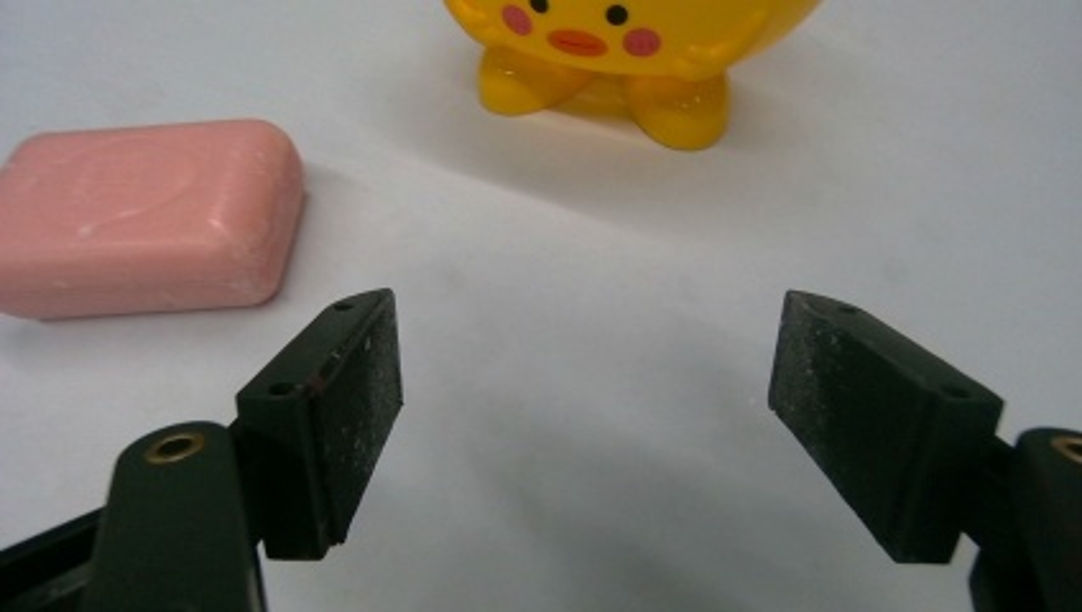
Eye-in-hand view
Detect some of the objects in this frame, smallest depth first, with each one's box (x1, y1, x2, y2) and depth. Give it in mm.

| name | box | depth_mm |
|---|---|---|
| pink soap bar | [0, 120, 304, 319] | 138 |
| yellow duck toy | [444, 0, 819, 150] | 148 |

